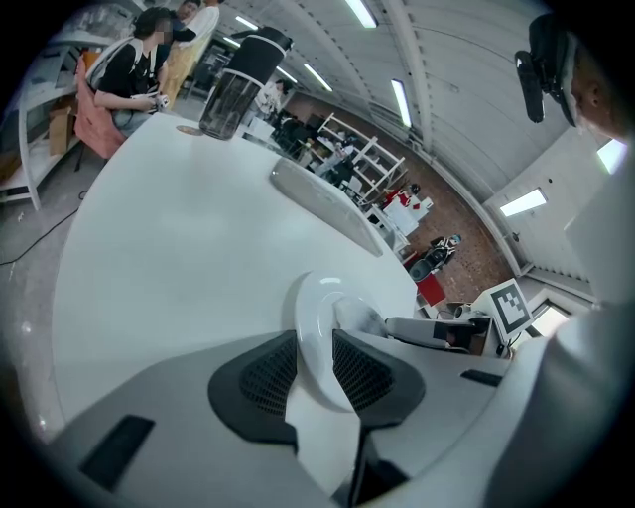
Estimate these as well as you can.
1. the spot at [350, 142] vs the spot at [242, 322], which is further away
[1] the spot at [350, 142] [2] the spot at [242, 322]
1
2. which one closer to camera, the spot at [413, 255] or the spot at [294, 336]?
[1] the spot at [294, 336] [2] the spot at [413, 255]
1
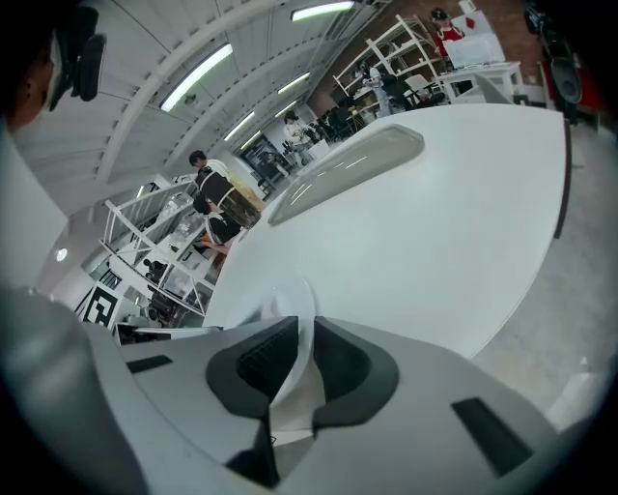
3. the spot at [405, 151] vs the spot at [207, 267], which is further away
[1] the spot at [207, 267] [2] the spot at [405, 151]
1
4. which one closer to camera, the spot at [324, 191] or the spot at [435, 325]?
[1] the spot at [324, 191] [2] the spot at [435, 325]
2
